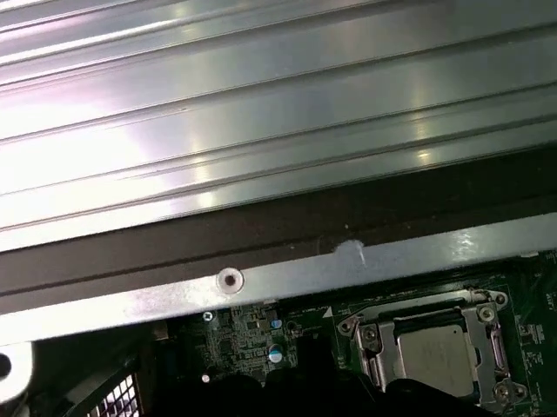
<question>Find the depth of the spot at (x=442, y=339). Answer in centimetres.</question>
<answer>Approx. 20.0 centimetres.</answer>
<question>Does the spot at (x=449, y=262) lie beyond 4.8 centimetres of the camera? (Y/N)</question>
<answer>Y.</answer>
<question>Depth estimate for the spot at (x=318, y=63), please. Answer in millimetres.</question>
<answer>Approx. 236 millimetres.</answer>
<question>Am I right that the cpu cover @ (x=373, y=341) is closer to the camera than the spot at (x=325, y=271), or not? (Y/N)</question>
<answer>N.</answer>
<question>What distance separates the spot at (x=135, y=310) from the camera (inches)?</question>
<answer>Approx. 2.6 inches.</answer>
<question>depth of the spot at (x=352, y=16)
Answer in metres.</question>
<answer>Approx. 0.235 metres.</answer>
